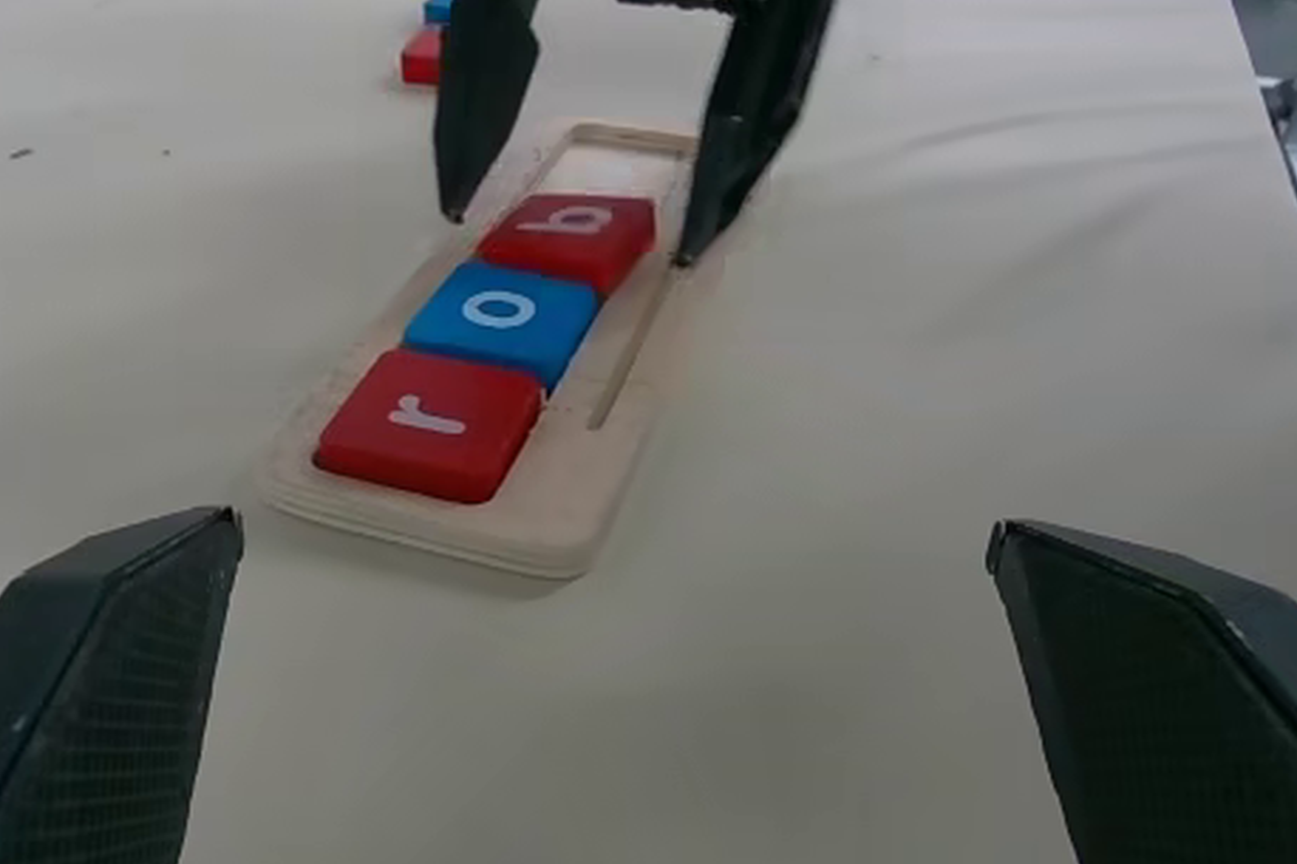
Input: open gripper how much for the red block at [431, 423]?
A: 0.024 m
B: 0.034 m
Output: B
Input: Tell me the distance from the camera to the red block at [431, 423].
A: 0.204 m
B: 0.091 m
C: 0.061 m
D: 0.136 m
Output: A
